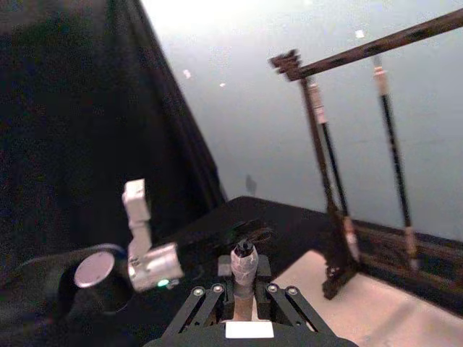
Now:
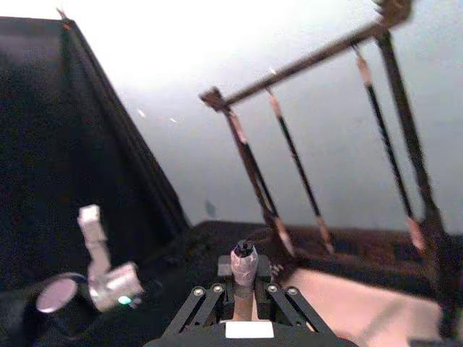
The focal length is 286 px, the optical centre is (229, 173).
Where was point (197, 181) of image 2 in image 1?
[241, 155]
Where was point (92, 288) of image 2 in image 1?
[130, 267]
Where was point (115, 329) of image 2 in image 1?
[147, 301]
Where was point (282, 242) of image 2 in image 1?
[346, 243]
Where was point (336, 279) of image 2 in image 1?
[407, 296]
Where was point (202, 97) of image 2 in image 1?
[274, 62]
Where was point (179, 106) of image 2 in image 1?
[231, 71]
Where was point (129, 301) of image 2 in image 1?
[167, 282]
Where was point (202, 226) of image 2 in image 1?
[242, 204]
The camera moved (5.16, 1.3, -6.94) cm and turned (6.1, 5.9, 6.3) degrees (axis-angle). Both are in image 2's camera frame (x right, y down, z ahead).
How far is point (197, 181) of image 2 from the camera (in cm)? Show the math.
Same point in image 1: (241, 155)
Lens distortion: small
Without the rotation = (241, 155) rotated by (-6.1, -5.9, -6.3) degrees = (211, 186)
Disparity in x = 211 - 197 = 14 px
Pixels from centre = 211 - 229 = -18 px
Depth = (focal length × move right - pixels from centre × move ahead) / disparity = (286 × 5.16 - (-18) × (-6.94)) / 14 = (1475.76 - 124.92) / 14 = 1350.84 / 14 = 96.5 cm
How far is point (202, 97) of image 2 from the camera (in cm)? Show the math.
Same point in image 1: (274, 62)
Lens distortion: small
Without the rotation = (274, 62) rotated by (-6.1, -5.9, -6.3) degrees = (233, 94)
Disparity in x = 233 - 202 = 31 px
Pixels from centre = 233 - 229 = 4 px
Depth = (focal length × move right - pixels from centre × move ahead) / disparity = (286 × 5.16 - 4 × (-6.94)) / 31 = (1475.76 - (-27.76)) / 31 = 1503.52 / 31 = 48.5 cm
